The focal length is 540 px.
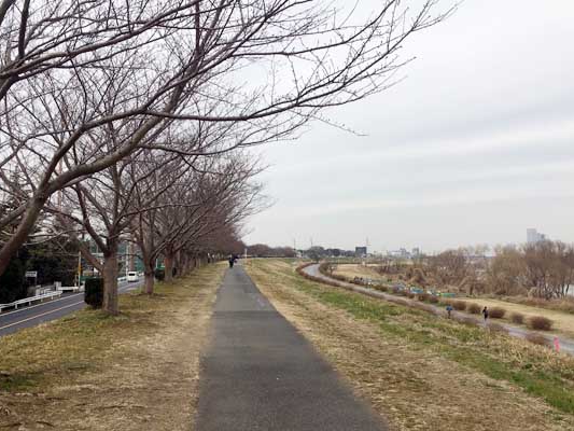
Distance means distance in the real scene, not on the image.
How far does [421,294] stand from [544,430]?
127 feet

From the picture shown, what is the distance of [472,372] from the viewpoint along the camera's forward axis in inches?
320

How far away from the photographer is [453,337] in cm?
1238

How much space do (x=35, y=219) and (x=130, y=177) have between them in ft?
29.1

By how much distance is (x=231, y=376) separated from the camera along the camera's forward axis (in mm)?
7486

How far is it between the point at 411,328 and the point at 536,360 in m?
4.24

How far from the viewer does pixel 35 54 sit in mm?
5484

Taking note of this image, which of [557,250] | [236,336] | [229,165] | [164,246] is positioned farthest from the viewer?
[557,250]

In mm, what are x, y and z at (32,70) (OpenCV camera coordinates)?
(-2806, -1599, 5929)

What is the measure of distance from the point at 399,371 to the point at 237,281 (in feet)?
98.3

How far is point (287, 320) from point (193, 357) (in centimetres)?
619

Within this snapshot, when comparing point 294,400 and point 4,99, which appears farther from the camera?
point 4,99

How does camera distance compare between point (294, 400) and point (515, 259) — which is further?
point (515, 259)

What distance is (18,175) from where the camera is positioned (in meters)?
11.0

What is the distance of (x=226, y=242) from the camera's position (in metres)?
58.9

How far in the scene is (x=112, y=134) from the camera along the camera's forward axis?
7820mm

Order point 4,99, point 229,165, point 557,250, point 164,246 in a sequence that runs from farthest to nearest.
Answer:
point 557,250
point 164,246
point 229,165
point 4,99

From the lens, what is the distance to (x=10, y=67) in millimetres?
5484

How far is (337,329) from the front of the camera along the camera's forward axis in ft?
44.0

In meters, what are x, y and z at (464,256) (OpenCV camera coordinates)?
(24.30, 5.67, 73.64)

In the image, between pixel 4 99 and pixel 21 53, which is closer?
pixel 21 53

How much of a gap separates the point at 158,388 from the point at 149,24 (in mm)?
4355

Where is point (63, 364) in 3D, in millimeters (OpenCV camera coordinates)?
(-3323, 2212, 7966)
